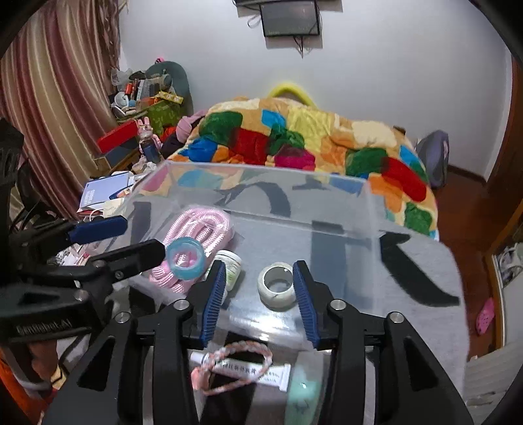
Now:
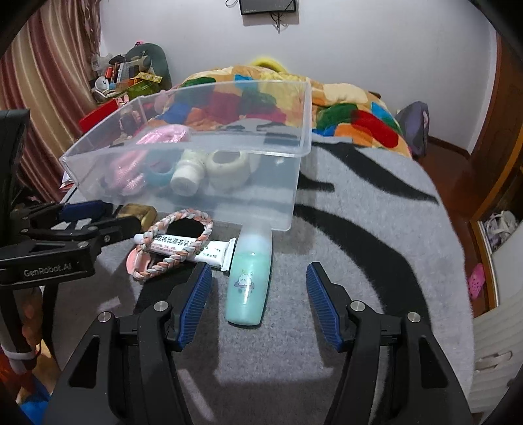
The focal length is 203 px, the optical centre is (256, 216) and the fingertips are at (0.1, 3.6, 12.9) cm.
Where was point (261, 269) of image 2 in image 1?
[313, 396]
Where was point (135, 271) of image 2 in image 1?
[201, 388]
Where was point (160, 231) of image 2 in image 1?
[221, 359]
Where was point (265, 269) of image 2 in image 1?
[316, 395]
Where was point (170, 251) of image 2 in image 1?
[232, 375]
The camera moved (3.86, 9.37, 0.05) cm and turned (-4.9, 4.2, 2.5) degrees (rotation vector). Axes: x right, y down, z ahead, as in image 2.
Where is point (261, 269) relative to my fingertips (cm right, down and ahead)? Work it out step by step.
Match in image 1: (313, 396)
Lens distortion: too large to triangulate
Depth by eye ≈ 11.8 cm
Right of the camera = (x − centre x) × depth / focal length = (261 − 256) × 11.8 / 203 = 0.3 cm
Down from the camera = (y − centre y) × depth / focal length = (269 − 216) × 11.8 / 203 = 3.1 cm
Offset = (right, down, depth) − fingertips = (0.3, 3.1, 11.8) − (0.1, 3.6, 12.9) = (0.2, -0.5, -1.1) cm
Between the fingers? yes
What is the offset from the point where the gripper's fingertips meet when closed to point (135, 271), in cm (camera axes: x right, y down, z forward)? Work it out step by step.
Match in image 1: (201, 388)
Lens distortion: too large to triangulate
Depth by eye ≈ 12.4 cm
Right of the camera ≈ -8.8 cm
Down from the camera ≈ 3.9 cm
Offset = (right, down, depth) − fingertips = (-8.8, 3.9, 12.4) − (0.1, 3.6, 12.9) = (-8.9, 0.3, -0.5) cm
Between the fingers? no
